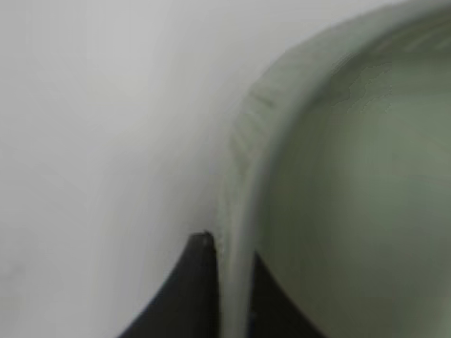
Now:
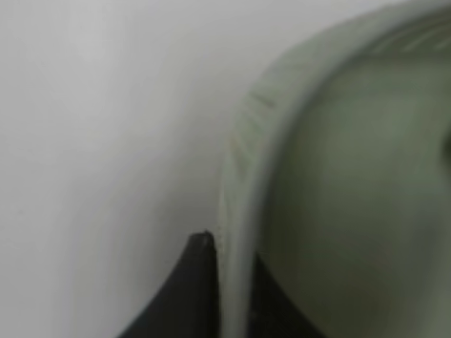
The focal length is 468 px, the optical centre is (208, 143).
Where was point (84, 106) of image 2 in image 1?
[106, 146]
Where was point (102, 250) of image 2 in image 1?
[119, 264]
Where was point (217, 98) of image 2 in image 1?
[214, 140]
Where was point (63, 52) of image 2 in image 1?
[90, 104]
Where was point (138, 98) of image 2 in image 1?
[150, 140]
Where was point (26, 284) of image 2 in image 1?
[57, 291]
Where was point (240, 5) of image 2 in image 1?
[233, 65]
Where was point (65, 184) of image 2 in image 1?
[90, 210]
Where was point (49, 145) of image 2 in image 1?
[78, 178]
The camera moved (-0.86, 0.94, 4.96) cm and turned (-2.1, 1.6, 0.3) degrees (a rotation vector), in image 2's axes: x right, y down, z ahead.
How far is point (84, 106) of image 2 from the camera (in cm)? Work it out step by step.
In image 1: (106, 146)
Lens distortion: small
With the camera's turn undone = (106, 146) rotated by (2.1, -1.6, -0.3) degrees = (92, 129)
Parallax in y = 129 - 106 = 23 px
Pixels from centre = 129 - 143 = -14 px
Depth = (focal length × move down - pixels from centre × move ahead) / parallax = (468 × 0.94 - (-14) × 4.96) / 23 = (439.92 - (-69.44)) / 23 = 509.36 / 23 = 22.1 cm
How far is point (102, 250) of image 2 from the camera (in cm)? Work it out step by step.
In image 1: (119, 264)
Lens distortion: small
With the camera's turn undone = (119, 264) rotated by (2.1, -1.6, -0.3) degrees = (107, 247)
Parallax in x = 107 - 102 = 5 px, too small to triangulate
Depth by eye ≈ 22.3 cm
